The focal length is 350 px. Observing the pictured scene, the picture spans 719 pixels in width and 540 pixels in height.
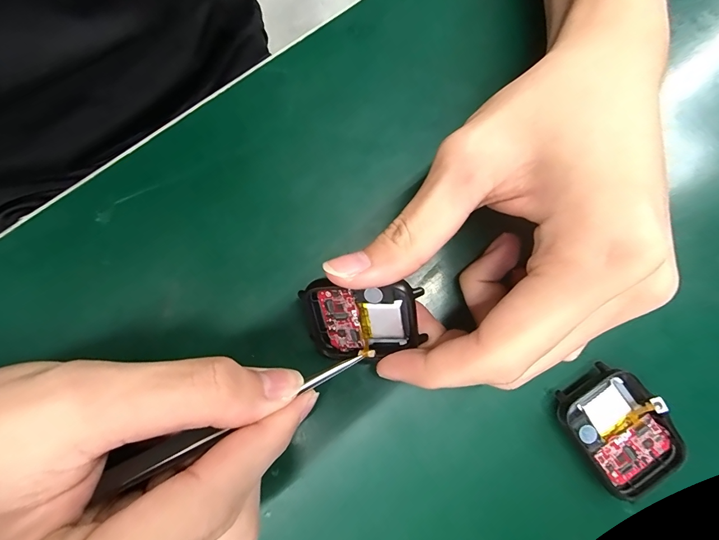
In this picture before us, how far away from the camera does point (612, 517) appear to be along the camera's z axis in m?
0.144

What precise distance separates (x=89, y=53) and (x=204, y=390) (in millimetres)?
316

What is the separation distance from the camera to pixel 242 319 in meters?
0.158

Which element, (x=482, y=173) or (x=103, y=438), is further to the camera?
(x=482, y=173)

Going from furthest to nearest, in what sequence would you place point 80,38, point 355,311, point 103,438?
point 80,38, point 355,311, point 103,438

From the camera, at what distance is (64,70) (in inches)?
10.87

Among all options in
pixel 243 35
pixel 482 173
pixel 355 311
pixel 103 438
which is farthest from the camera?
pixel 243 35

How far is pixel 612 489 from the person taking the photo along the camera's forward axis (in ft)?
0.458

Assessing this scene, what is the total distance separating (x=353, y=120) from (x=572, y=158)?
0.349ft

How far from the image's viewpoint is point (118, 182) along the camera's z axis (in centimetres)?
16.9

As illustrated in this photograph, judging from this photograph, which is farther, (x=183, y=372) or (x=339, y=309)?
(x=339, y=309)

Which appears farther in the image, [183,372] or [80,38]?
[80,38]

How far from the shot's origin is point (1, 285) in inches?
6.26

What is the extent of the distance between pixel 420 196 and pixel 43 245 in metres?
0.171

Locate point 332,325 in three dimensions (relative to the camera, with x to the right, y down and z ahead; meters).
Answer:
(-0.011, 0.023, 0.146)

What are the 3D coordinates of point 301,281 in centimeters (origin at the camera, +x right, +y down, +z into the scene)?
(-2.6, 0.5, 16.0)

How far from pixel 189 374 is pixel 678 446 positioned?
0.612 ft

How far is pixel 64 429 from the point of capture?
0.093 meters

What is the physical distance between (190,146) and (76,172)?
0.235 meters

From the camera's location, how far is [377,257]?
123 mm

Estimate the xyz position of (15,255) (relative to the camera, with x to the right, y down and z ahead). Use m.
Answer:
(-0.157, -0.007, 0.161)

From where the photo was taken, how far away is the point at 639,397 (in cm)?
14.8
